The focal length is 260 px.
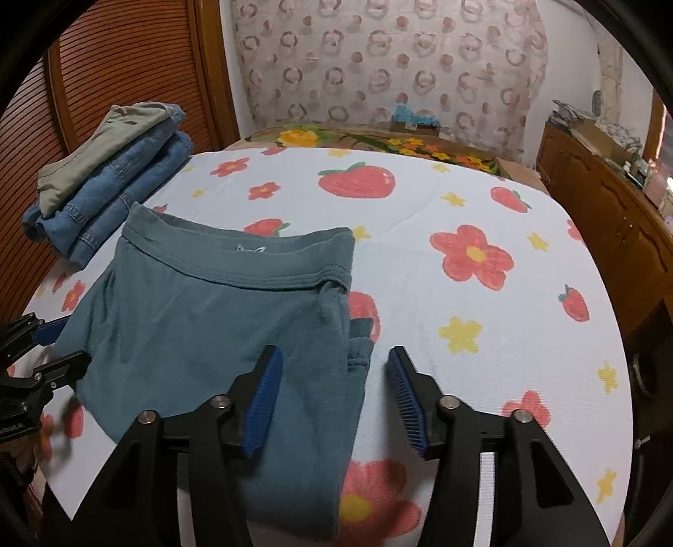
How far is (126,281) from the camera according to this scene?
0.146m

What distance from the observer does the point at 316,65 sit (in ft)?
4.470

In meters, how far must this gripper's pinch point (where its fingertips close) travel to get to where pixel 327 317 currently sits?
0.025

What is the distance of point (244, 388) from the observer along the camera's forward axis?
3.35 inches

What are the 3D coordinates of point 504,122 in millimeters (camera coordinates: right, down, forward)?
(1186, -1161, 1269)

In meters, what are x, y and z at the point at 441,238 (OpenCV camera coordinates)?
(0.082, -0.039, 0.187)

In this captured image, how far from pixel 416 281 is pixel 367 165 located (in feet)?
0.561

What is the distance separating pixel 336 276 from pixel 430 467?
116mm

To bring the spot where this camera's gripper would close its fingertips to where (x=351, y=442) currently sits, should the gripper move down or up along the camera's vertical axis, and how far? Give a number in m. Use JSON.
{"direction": "down", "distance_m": 0.028}

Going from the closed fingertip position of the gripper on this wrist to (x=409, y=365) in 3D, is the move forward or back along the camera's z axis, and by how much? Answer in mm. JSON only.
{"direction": "back", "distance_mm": 29}

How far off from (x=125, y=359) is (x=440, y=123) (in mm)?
2016

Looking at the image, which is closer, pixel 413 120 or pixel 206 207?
pixel 206 207

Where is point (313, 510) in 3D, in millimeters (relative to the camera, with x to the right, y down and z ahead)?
(-8, 85, 77)

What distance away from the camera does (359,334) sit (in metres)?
0.128

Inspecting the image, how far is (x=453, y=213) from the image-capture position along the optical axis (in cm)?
20.9

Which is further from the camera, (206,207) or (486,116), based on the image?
(486,116)

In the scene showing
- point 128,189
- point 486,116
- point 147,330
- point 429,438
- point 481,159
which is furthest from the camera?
point 486,116

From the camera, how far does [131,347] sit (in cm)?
12.1

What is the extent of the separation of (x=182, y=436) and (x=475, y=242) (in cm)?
21.3

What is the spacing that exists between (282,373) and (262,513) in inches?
2.52

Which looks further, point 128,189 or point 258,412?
point 128,189

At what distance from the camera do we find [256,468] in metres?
0.085

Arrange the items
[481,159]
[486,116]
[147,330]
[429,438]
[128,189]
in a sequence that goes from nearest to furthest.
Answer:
[429,438], [147,330], [128,189], [481,159], [486,116]

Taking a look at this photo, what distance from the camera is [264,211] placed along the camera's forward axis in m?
0.224

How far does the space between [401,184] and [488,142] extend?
1.826m

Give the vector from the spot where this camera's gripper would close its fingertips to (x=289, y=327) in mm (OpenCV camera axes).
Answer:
(-23, -18, 4)

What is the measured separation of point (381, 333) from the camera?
0.140m
